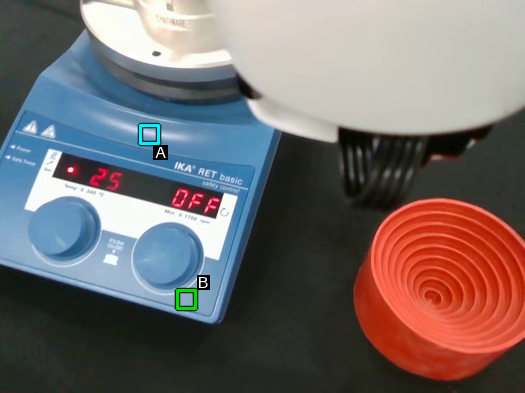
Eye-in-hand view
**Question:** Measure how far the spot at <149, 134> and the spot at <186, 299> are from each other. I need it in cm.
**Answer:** 10.3

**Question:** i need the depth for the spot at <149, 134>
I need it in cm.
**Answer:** 30.8

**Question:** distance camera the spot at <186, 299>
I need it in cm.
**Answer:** 28.1

